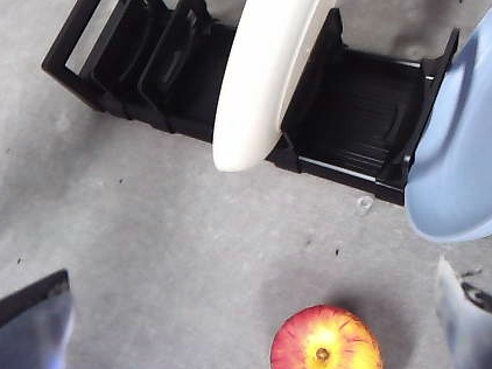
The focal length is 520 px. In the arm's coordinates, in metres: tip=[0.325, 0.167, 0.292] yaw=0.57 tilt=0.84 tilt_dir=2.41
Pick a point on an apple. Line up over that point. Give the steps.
Apple: at (327, 362)
Spot straight below the gripper: (353, 368)
Gap right in the image: about -0.017 m
Gap up in the image: about 0.004 m
Image right, in the arm's axes = (cos(yaw), sin(yaw)) = (cos(0.57), sin(0.57)) = (0.842, 0.540)
Image up, in the arm's axes = (-sin(yaw), cos(yaw)) = (-0.540, 0.842)
Move = gap right * image right + gap up * image up = -0.017 * (0.842, 0.540) + 0.004 * (-0.540, 0.842) = (-0.016, -0.006) m
Target = tip + move = (0.325, 0.167) + (-0.016, -0.006) = (0.309, 0.161) m
Distance to move = sqrt((-0.016)^2 + (-0.006)^2) = 0.017 m
Lined up to begin with (within 0.02 m)? 0.017 < 0.02, so yes
